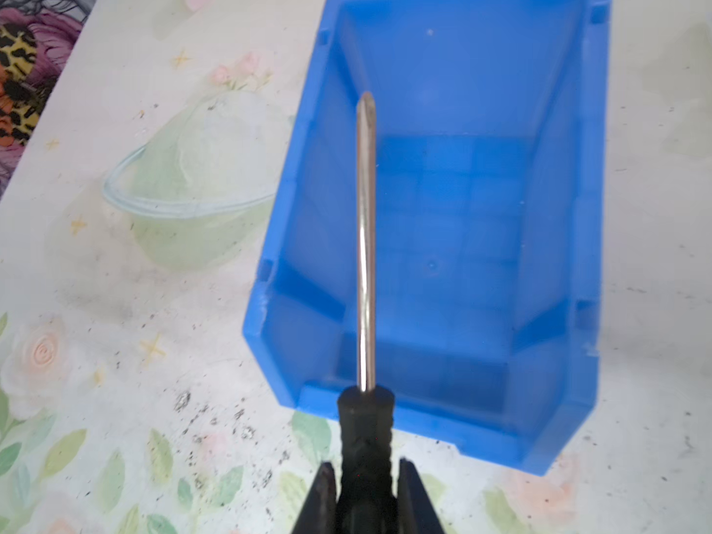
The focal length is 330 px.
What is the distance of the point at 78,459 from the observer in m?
0.300

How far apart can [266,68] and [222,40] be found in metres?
0.082

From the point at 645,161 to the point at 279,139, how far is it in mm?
307

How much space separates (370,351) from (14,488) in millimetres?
430

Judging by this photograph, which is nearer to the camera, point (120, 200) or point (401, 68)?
point (401, 68)

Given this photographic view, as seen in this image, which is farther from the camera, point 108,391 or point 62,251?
point 62,251

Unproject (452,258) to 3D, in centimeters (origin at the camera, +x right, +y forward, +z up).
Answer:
(7.5, 25.4, 0.5)

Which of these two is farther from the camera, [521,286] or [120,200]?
[120,200]

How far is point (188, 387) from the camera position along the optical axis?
289 millimetres

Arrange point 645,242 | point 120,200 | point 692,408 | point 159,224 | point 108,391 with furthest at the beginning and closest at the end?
point 120,200
point 159,224
point 108,391
point 645,242
point 692,408

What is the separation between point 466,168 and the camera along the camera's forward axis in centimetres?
27.1

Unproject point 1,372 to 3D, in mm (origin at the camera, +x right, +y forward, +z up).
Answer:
(-375, 357, -105)

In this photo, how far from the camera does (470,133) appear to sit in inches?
10.92

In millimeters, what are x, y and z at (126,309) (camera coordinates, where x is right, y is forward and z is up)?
(-226, 333, -40)

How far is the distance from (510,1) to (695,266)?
194 millimetres

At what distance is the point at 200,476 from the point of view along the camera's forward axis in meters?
0.263

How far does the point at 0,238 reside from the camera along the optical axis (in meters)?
0.419

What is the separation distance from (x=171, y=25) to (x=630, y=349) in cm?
57.8

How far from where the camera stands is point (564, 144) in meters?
0.163

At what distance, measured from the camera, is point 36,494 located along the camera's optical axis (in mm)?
302

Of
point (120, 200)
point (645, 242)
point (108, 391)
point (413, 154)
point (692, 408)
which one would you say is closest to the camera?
point (692, 408)

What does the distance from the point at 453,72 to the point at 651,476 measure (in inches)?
10.58

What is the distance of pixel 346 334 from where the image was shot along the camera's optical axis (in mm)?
259
